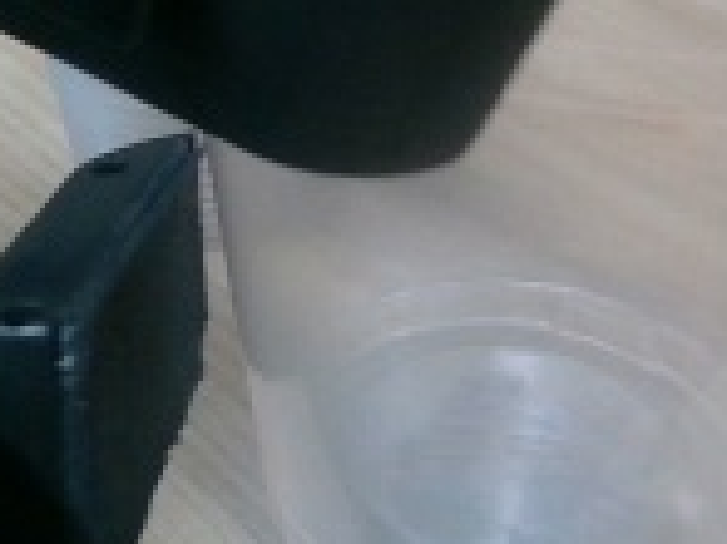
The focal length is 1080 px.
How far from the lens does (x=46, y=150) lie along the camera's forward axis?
1.004ft

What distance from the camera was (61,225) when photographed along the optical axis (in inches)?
3.36

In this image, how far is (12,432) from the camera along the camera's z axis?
73mm

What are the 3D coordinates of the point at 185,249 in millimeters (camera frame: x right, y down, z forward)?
(-16, -2, 101)

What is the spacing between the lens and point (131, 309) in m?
0.082

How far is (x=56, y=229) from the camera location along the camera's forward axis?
0.085 m

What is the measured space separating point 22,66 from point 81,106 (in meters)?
0.081

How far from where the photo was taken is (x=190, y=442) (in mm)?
247

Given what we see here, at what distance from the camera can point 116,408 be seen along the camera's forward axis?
0.079 metres

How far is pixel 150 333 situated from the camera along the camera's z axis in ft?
0.289

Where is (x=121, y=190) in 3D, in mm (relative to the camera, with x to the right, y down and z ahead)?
(-20, -7, 91)

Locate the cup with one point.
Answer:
(590,318)
